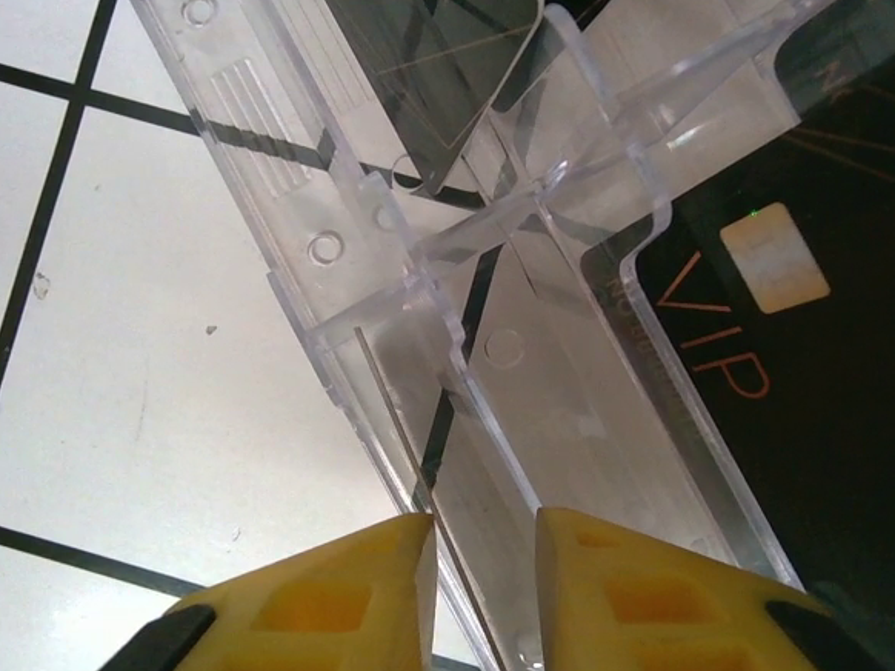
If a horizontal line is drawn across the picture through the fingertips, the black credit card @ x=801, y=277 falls above it.
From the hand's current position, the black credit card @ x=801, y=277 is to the right.
